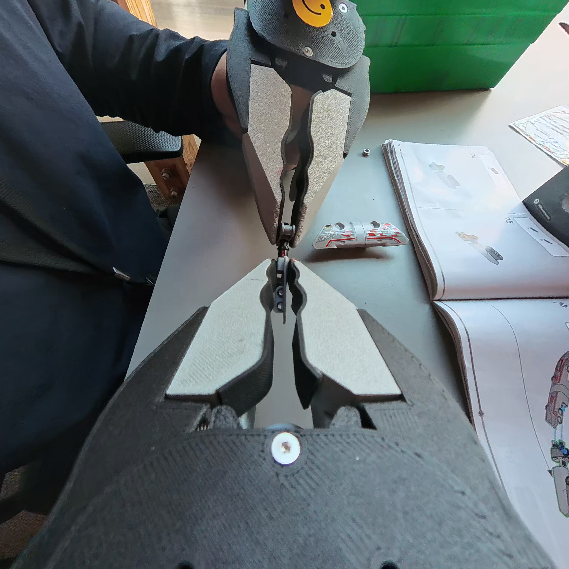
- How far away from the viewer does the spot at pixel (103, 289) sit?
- 203 millimetres
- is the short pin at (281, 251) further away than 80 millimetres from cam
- yes
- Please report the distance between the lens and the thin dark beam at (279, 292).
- 143 millimetres
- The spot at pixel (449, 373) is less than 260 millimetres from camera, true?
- yes
